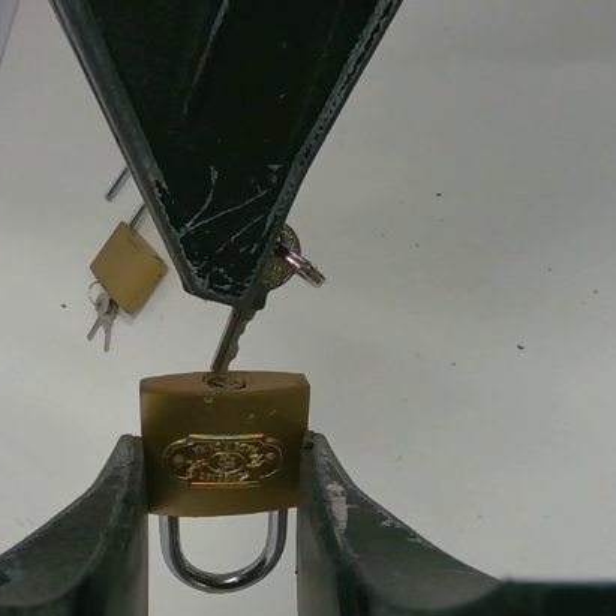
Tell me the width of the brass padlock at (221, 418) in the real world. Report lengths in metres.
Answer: ~0.034 m
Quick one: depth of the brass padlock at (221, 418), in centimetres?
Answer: ~13.6 cm
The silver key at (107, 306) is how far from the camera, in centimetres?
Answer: ~55.3 cm
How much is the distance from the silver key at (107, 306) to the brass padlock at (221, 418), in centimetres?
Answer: ~43.5 cm
